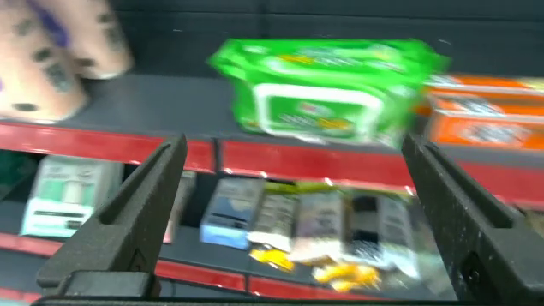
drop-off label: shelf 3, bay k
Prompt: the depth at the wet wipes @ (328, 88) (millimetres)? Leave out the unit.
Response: 263

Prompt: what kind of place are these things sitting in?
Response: they're on dark store-style shelves with red strips along the front edges.

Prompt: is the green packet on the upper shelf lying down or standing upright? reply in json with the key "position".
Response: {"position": "lying down"}

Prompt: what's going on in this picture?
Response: a gripper with two dark fingers is facing shelves stocked with a green packet, orange boxes and various smaller packaged items.

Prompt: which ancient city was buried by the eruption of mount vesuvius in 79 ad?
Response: pompeii

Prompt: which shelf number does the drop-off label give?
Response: shelf 3

